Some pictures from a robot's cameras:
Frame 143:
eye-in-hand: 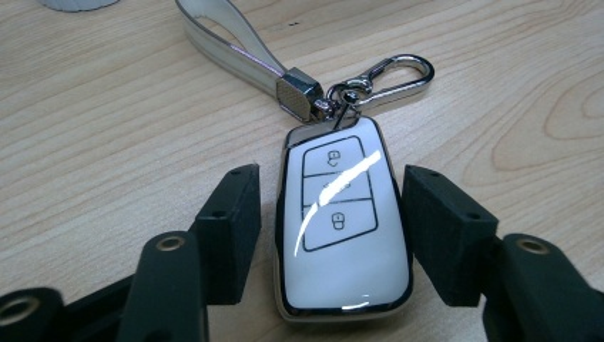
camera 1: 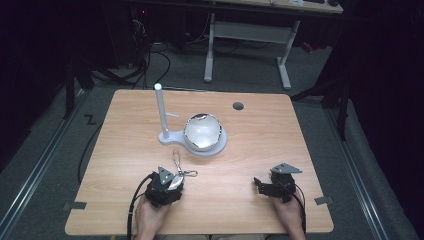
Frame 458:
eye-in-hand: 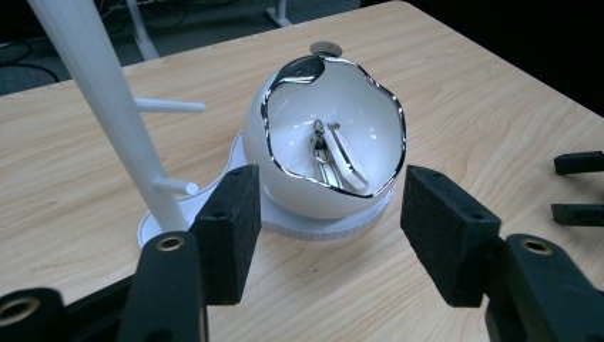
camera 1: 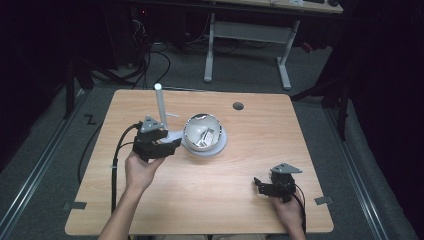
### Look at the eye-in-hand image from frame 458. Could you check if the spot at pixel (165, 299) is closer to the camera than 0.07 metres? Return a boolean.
True

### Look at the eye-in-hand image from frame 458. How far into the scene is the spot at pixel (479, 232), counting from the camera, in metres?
About 0.074 metres.

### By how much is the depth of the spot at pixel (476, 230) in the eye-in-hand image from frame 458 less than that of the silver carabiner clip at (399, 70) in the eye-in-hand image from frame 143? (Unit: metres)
0.073 metres.

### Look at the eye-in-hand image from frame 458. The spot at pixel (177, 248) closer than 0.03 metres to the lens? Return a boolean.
False

